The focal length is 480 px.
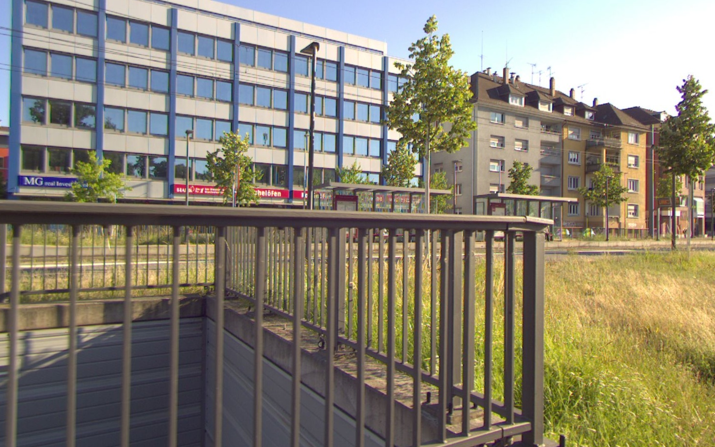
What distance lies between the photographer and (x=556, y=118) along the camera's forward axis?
207 feet

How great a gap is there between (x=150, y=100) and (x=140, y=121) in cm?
576

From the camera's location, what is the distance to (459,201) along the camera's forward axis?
57118 mm

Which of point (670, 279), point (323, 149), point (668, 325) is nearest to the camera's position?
point (668, 325)

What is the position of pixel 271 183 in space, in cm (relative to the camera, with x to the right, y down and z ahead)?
(-767, -344, 4233)

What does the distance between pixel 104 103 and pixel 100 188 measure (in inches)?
318

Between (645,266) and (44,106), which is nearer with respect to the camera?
(645,266)

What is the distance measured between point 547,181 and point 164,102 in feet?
155

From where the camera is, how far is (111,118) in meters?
40.7

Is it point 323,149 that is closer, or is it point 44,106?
point 44,106

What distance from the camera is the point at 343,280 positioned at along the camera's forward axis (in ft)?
11.5

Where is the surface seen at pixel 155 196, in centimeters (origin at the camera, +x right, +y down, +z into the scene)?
(-1563, -199, 3660)

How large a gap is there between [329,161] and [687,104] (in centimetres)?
3305

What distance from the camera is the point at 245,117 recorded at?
135ft

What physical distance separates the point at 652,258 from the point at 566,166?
53764mm

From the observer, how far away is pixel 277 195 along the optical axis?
1676 inches

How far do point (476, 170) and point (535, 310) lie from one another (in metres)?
50.2

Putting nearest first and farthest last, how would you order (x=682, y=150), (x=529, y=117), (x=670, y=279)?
(x=670, y=279), (x=682, y=150), (x=529, y=117)

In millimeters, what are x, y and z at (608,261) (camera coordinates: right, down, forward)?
(6979, 1013, 13385)

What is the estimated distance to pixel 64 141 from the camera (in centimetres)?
3409

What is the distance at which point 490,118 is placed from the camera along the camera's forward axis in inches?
2232

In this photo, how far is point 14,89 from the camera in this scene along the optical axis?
106ft

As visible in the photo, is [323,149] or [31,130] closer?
[31,130]
